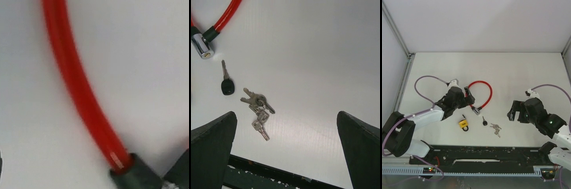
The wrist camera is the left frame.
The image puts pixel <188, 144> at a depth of 23.1cm.
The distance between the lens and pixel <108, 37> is 20.9cm.
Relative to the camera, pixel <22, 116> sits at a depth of 19.3cm.
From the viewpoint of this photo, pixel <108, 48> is 20.9cm away.
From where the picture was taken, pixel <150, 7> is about 21.8cm away.
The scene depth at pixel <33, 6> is 19.3cm.
